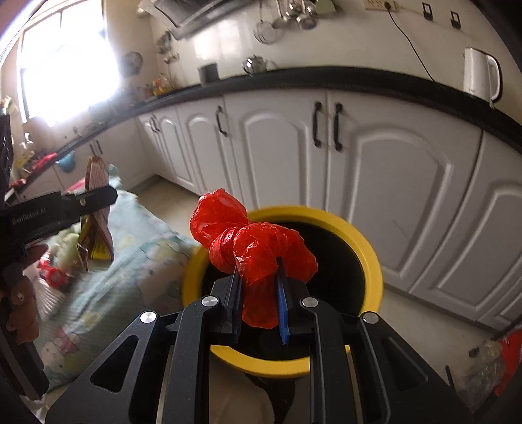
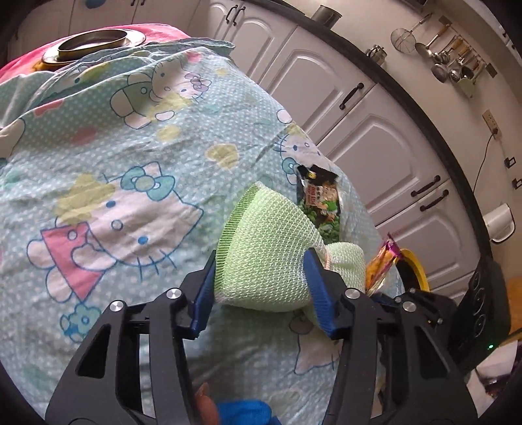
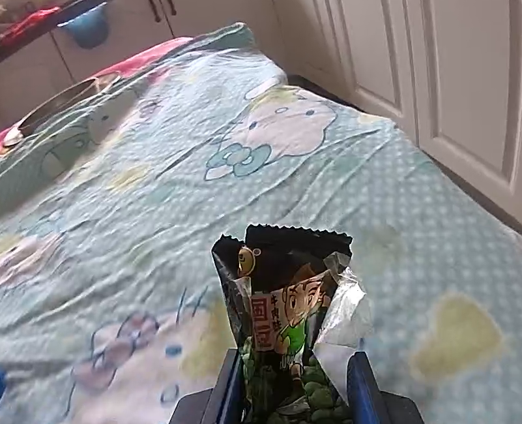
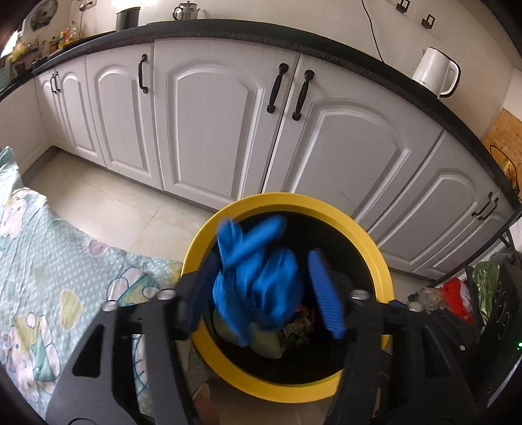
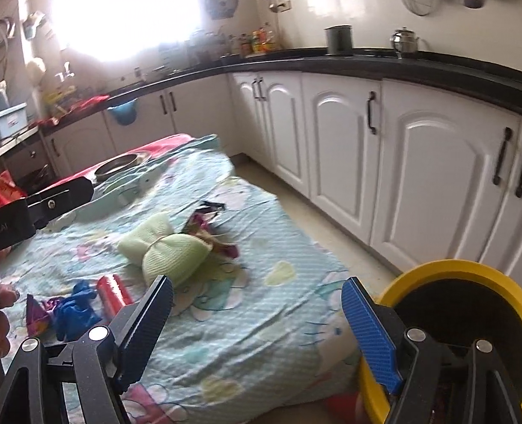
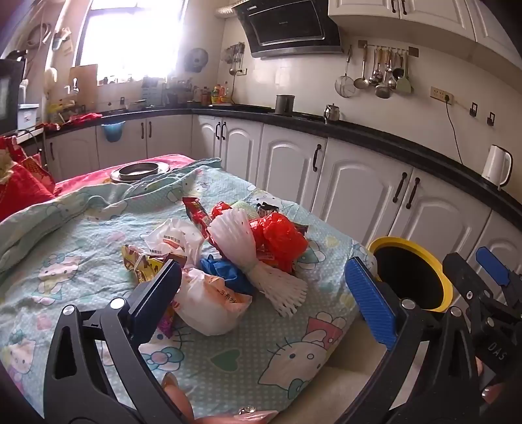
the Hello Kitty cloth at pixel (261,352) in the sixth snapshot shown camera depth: 17 centimeters
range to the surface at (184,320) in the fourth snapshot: 7 centimeters
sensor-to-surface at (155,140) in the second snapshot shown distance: 14 centimeters
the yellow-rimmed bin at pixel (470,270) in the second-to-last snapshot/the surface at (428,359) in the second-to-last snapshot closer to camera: The surface at (428,359) in the second-to-last snapshot
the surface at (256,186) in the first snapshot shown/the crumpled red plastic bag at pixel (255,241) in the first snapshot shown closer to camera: The crumpled red plastic bag at pixel (255,241) in the first snapshot shown
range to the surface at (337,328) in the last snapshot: 20 centimeters
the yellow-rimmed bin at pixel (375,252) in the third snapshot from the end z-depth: 26 centimeters
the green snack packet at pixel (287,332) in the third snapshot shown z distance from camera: 11 centimeters
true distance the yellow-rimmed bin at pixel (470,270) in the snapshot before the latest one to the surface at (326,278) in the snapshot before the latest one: 22 centimeters
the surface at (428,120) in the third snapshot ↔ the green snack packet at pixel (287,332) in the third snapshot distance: 94 centimeters
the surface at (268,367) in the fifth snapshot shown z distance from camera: 19 centimeters
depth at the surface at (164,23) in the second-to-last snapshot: 161 centimeters
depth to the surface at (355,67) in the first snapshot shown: 68 centimeters
